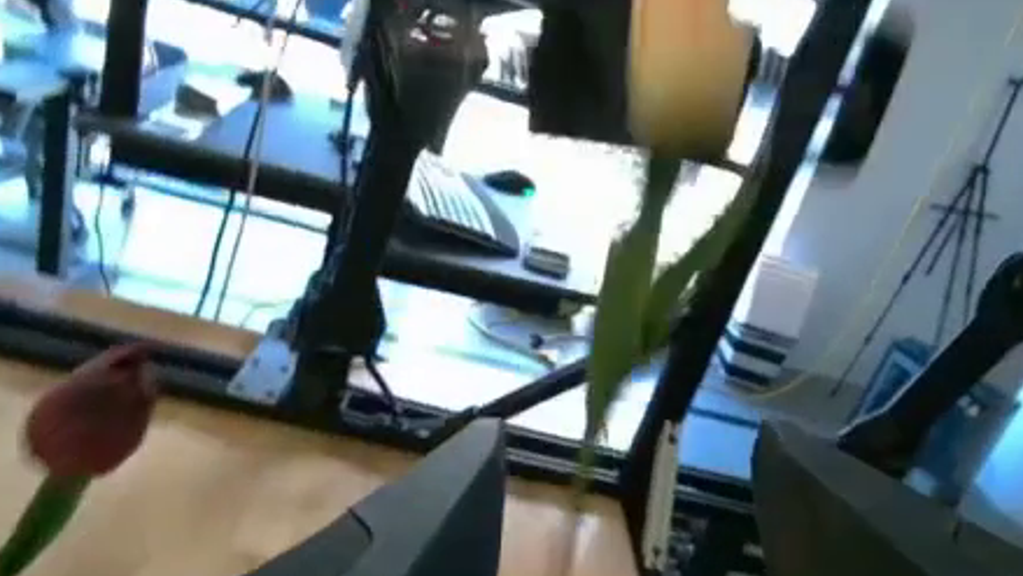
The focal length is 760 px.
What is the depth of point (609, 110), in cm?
25.3
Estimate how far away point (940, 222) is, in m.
3.513
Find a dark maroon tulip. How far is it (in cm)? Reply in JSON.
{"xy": [94, 413], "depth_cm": 23.6}
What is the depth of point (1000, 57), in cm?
322.8
